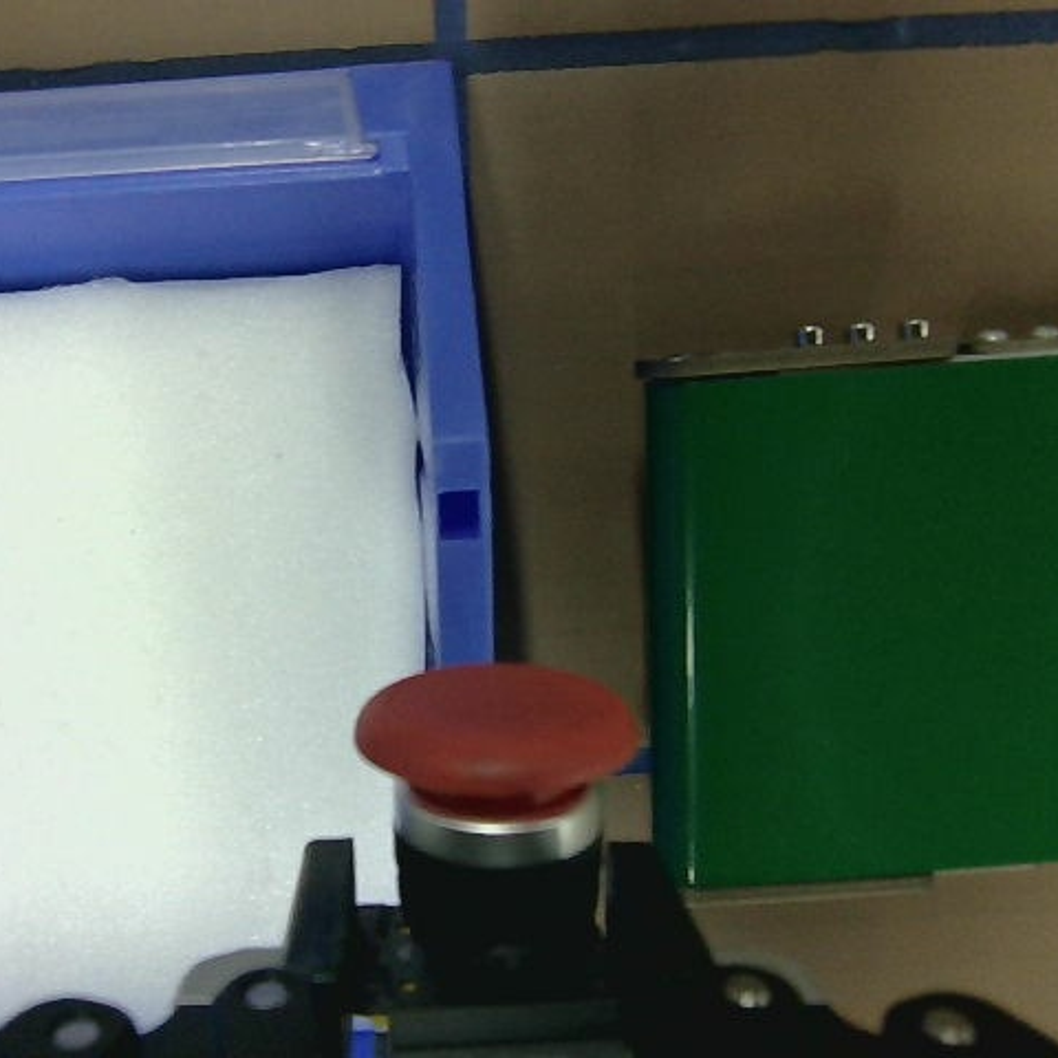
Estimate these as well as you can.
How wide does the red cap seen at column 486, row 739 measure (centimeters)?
4.1 cm
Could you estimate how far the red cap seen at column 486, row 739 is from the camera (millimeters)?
140 mm
